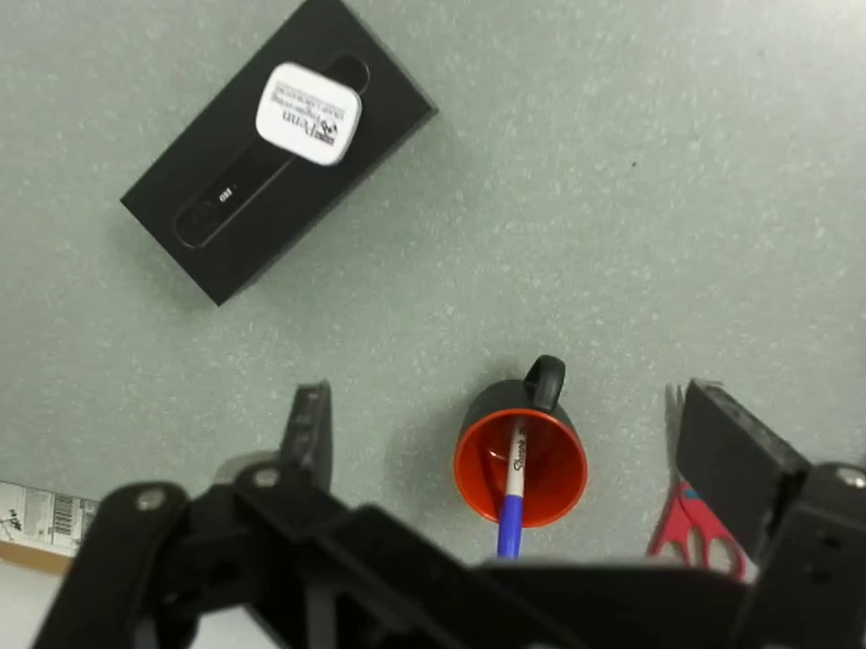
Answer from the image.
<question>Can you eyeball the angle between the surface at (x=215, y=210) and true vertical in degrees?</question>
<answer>86</answer>
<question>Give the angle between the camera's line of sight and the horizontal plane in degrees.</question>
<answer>74</answer>
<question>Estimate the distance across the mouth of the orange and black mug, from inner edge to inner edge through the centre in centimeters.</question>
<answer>8.3</answer>
